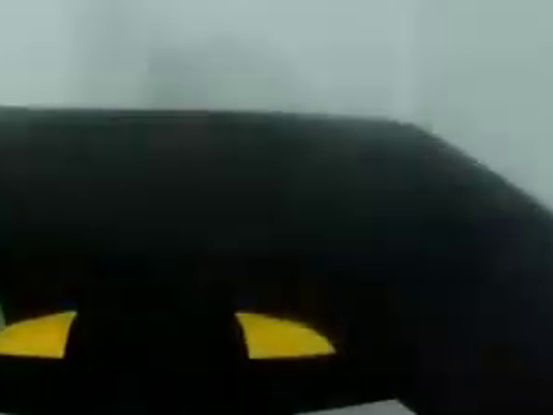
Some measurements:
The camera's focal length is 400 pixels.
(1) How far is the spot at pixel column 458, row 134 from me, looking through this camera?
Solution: 48.2 centimetres
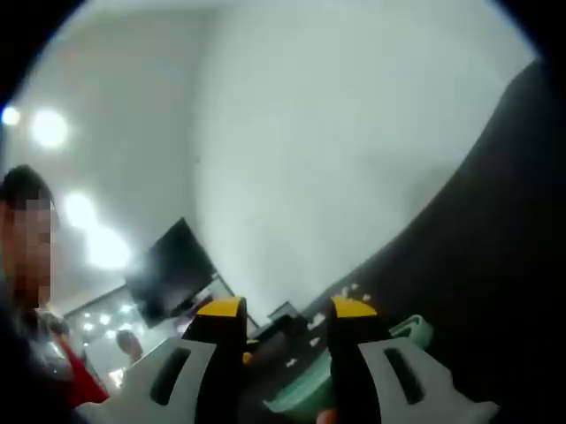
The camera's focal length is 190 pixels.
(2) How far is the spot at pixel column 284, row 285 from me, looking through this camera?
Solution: 125.9 centimetres
